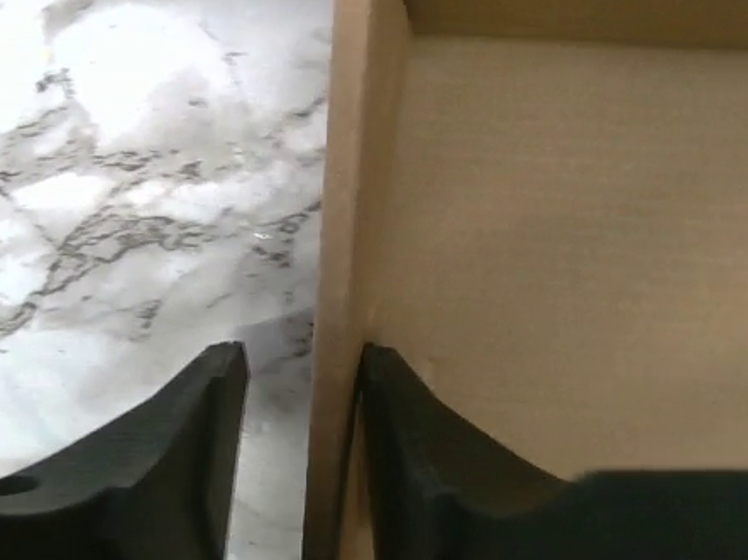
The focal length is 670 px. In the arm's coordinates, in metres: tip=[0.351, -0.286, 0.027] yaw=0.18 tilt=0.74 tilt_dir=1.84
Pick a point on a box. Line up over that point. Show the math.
Box: at (594, 185)
Where the gripper would land: (306, 351)
Gap right in the image ≈ 0.063 m
Gap up in the image ≈ 0.039 m
Image right, in the arm's axes = (cos(yaw), sin(yaw)) = (cos(0.18), sin(0.18)) = (0.984, 0.179)
Image up, in the arm's axes = (-sin(yaw), cos(yaw)) = (-0.179, 0.984)
Move = gap right × image right + gap up × image up = 0.063 × (0.984, 0.179) + 0.039 × (-0.179, 0.984) = (0.055, 0.050) m
Goal = tip + move = (0.351, -0.286) + (0.055, 0.050) = (0.406, -0.236) m
Length of the move = √(0.055² + 0.050²) = 0.074 m
Lined up to begin with (within 0.02 m)? 0.074 ≥ 0.02, so no
